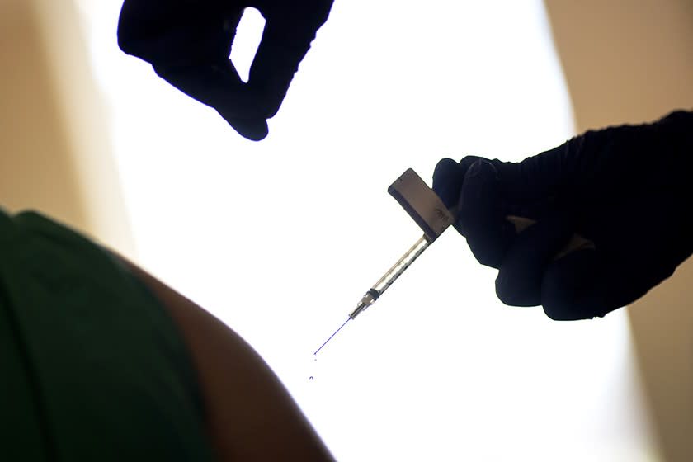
- Quick check: width of the syringe barrel?
- 0.2in
- How far away from the viewer does the syringe sit?
- 15.1in
- Straight-line distance, the syringe at 427,223 to the syringe barrel at 401,265?
- 1.4in
